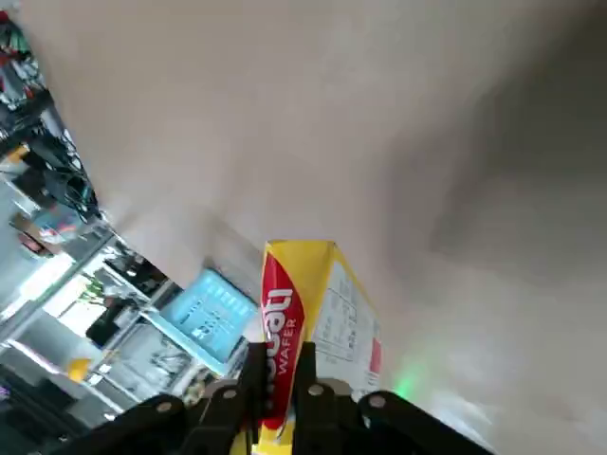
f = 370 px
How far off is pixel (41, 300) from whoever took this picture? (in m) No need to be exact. Depth: 1.28 metres.
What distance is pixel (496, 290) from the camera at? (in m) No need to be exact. Somewhere near 0.33 metres.
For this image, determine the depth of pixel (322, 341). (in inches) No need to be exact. Depth: 7 inches.
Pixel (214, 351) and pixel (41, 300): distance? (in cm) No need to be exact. About 86 centimetres apart.
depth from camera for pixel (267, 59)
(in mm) Somewhere near 278 millimetres.
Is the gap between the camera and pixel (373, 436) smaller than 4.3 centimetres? No.
